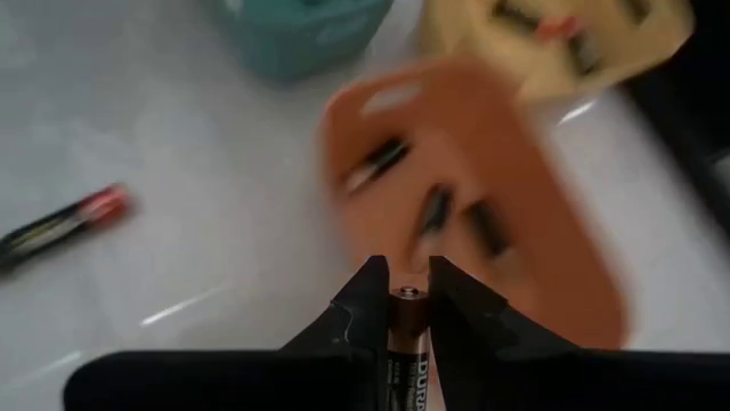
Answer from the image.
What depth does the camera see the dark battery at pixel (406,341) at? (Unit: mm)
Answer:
That's 96 mm.
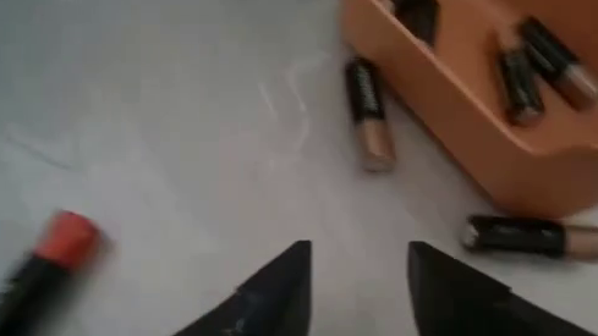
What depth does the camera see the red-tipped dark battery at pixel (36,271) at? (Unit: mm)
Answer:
That's 120 mm.
